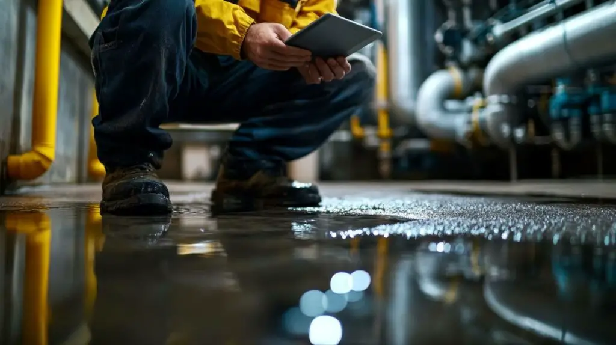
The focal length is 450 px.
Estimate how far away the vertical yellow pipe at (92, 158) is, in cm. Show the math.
Endpoints: (95, 91), (94, 180)
Physical size ~ 39.5 cm
Size in the image = sqrt((95 - 94)**2 + (180 - 91)**2) = 89 px
Depth = focal length * physical size / size in the image = 450 * 39.5 / 89 = 199.7 cm
